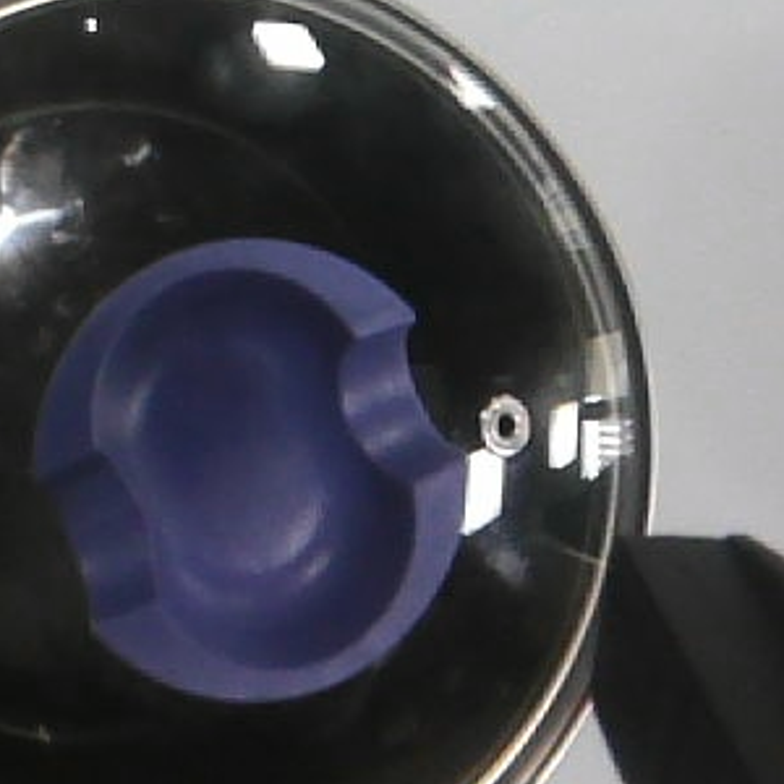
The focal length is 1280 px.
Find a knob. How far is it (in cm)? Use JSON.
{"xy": [257, 476], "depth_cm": 17.8}
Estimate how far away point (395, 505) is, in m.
0.180
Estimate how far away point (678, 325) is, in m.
0.340
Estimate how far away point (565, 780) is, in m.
0.330
